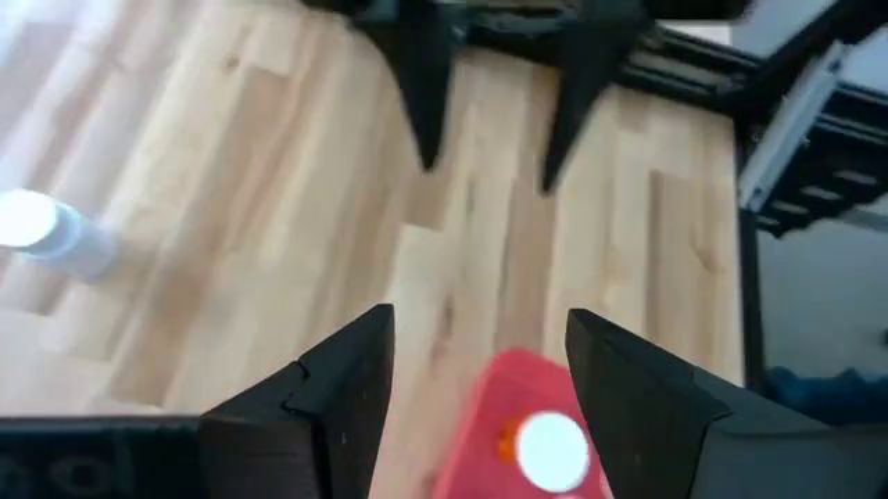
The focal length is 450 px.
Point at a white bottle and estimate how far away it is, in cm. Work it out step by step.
Location: (47, 230)
Edges: (42, 262), (66, 206)
Apparent span = √((66 − 42)² + (262 − 206)²) = 61 px
Actual span ≈ 3.8 cm
Depth = focal length × actual span ÷ apparent span = 450 × 3.8 ÷ 61 = 28.0 cm
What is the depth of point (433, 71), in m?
0.22
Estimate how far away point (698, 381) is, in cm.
7.0
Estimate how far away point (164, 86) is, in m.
0.38
